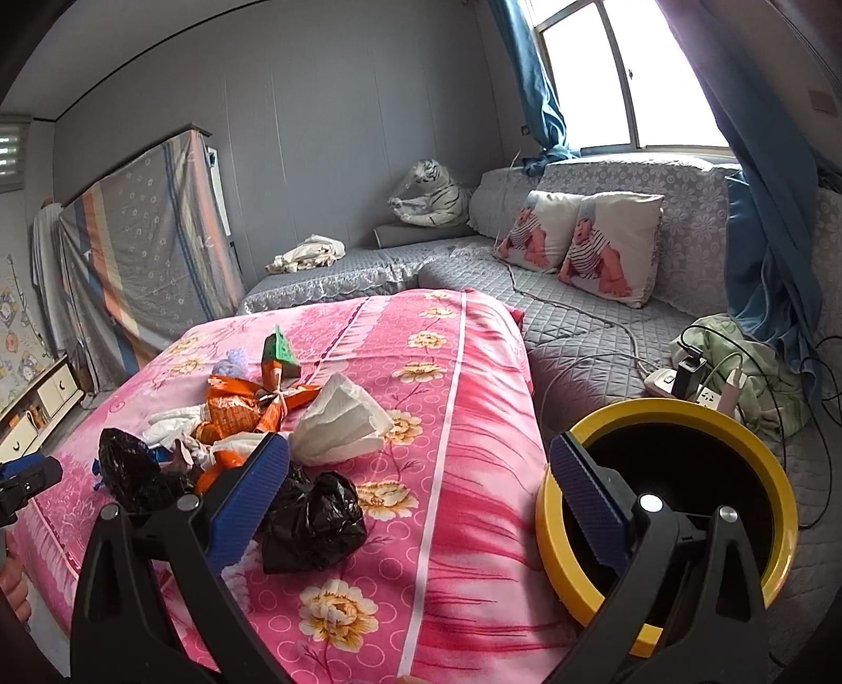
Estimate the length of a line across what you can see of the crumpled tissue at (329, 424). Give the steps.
Real span ≈ 5.9 cm
Edge pixels: (307, 408), (367, 454)
Span in the image = √((367 − 307)² + (454 − 408)²) = 76 px
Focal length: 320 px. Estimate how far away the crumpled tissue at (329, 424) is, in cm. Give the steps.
Distance = focal length × real span ÷ span in the image = 320 × 5.9 ÷ 76 = 24.8 cm
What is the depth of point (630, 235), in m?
0.800
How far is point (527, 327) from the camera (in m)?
0.739
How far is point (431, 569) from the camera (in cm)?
15.6
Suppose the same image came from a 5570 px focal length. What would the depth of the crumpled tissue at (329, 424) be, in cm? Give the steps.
Distance = focal length × real span ÷ span in the image = 5570 × 5.9 ÷ 76 = 432.4 cm
